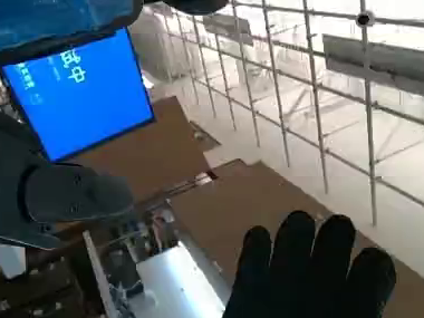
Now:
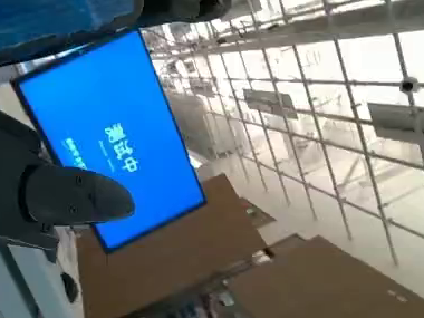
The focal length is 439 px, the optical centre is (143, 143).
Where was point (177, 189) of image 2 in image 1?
[127, 107]
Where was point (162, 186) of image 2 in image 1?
[110, 100]
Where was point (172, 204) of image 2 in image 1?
[120, 120]
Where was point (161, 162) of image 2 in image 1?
[110, 74]
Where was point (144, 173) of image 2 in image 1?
[93, 87]
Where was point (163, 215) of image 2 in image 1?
[110, 131]
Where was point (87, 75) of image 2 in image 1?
out of view
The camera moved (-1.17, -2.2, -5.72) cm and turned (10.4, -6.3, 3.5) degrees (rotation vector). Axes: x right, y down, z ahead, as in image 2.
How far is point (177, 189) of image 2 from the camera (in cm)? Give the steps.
Same point in image 1: (127, 107)
Lens distortion: small
Without the rotation = (127, 107) rotated by (-10.4, 6.3, -3.5) degrees = (176, 187)
Parallax in y = 187 − 189 = -2 px, too small to triangulate
Depth by eye ≈ 127.9 cm
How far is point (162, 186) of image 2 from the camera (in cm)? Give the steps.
Same point in image 1: (110, 100)
Lens distortion: small
Without the rotation = (110, 100) rotated by (-10.4, 6.3, -3.5) degrees = (158, 181)
Parallax in y = 181 − 186 = -5 px, too small to triangulate
Depth by eye ≈ 126.7 cm
